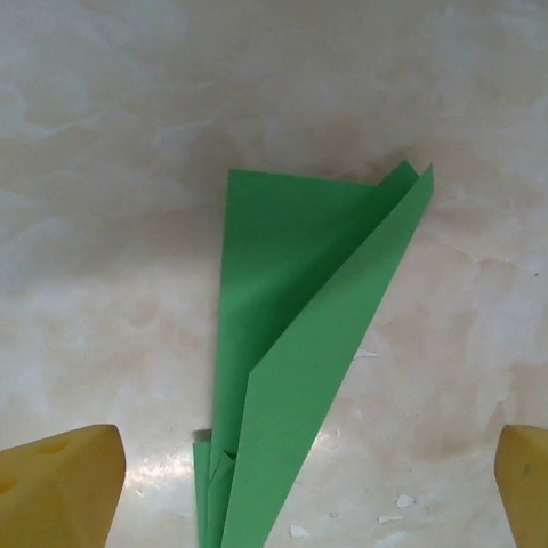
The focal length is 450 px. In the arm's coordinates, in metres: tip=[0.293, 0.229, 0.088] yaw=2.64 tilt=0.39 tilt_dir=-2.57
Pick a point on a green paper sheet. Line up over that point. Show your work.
Green paper sheet: pixel (314, 248)
Going straight down, the gripper lands at: (276, 365)
Gap right in the picture ≈ 0.017 m
Gap up in the picture ≈ 0.038 m
Picture right, in the arm's axes = (cos(yaw), sin(yaw)) = (cos(2.64), sin(2.64)) = (-0.877, 0.481)
Picture up, in the arm's axes = (-sin(yaw), cos(yaw)) = (-0.481, -0.877)
Move = gap right · picture right + gap up · picture up = 0.017 · (-0.877, 0.481) + 0.038 · (-0.481, -0.877) = (-0.033, -0.025) m
Goal = tip + move = (0.293, 0.229) + (-0.033, -0.025) = (0.260, 0.204) m
Distance to move = √((-0.033)² + (-0.025)²) = 0.041 m
Lined up before the move (within 0.02 m)? 0.041 ≥ 0.02, so no
